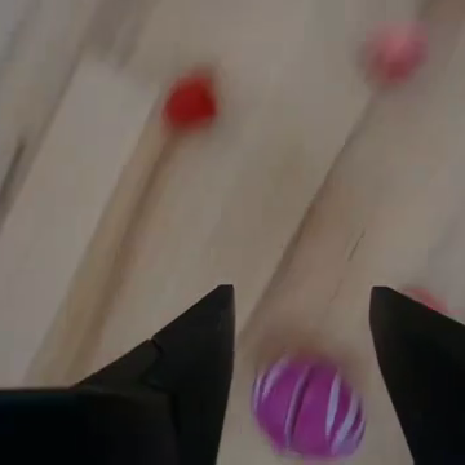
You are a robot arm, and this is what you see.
Determine the physical width of the pink berry at <395, 51>. Reply in plain English.
Just about 0.029 meters.
Give me the depth of the purple-striped ball. Reply in plain English.
Close to 0.189 meters.
How far from the camera would you say the pink berry at <395, 51> is? Reply in plain English.
Around 0.197 meters.
